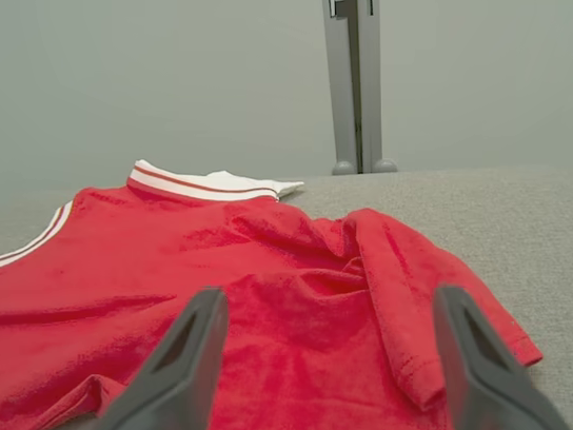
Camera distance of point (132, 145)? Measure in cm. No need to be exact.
96 cm
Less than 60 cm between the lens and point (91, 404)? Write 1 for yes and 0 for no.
1
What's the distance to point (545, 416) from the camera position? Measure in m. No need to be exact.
0.07 m
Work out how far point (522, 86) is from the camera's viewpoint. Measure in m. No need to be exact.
0.81 m
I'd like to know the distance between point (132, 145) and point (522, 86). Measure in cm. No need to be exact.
66 cm
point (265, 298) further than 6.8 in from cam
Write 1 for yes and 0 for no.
1
